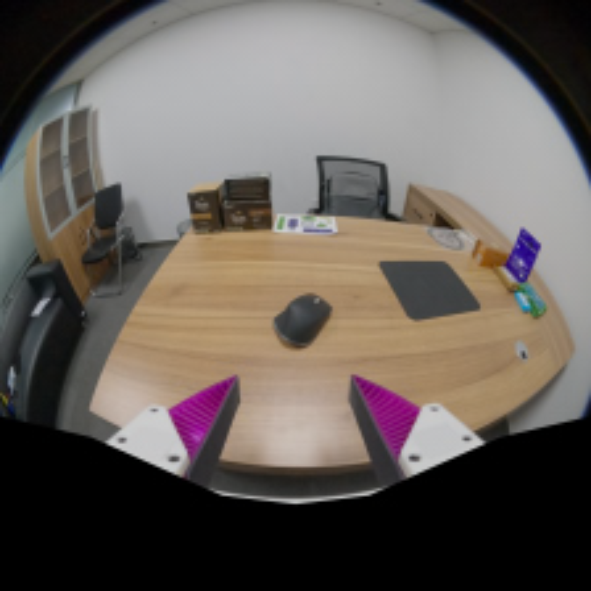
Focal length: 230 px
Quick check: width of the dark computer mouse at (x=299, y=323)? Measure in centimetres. approx. 7.3 centimetres
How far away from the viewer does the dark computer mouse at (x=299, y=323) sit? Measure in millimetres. approx. 375 millimetres
